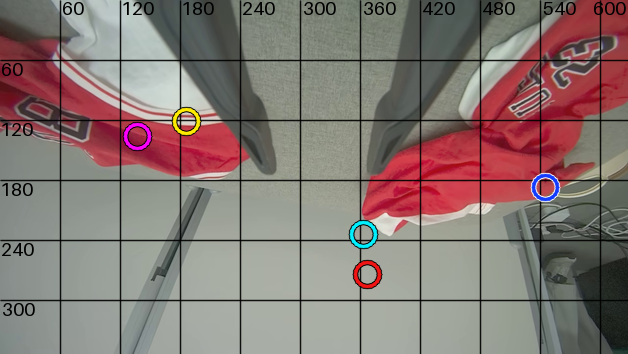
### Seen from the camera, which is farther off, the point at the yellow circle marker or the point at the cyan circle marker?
Farther: the point at the cyan circle marker

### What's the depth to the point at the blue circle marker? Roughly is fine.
That's 8 inches.

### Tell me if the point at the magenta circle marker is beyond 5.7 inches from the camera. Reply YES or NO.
YES

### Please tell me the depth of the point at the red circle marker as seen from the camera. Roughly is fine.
I'd say 26 inches.

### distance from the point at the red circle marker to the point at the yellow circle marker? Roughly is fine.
24 inches or so.

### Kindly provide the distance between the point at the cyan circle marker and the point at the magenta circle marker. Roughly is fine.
About 25 inches.

